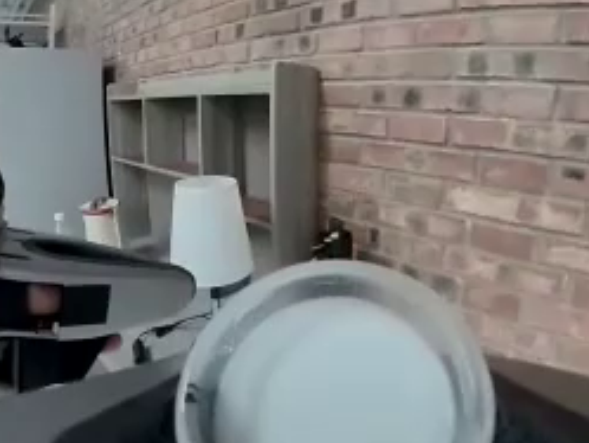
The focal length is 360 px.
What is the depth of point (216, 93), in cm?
76.5
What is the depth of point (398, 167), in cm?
67.2
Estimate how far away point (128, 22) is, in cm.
134.2
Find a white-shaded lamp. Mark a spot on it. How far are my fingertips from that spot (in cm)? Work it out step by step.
Where the fingertips would meet: pixel (317, 350), depth ≈ 10.7 cm
White-shaded lamp: pixel (211, 242), depth ≈ 58.7 cm
Forward = object depth - fingertip depth = 58.7 - 10.7 = 48.0 cm
Right of the fingertips ≈ -21.1 cm
Down from the fingertips ≈ 5.2 cm
Total distance = √(forward² + right² + down²) = √(48.0² + (-21.1)² + 5.2²) = 52.7 cm
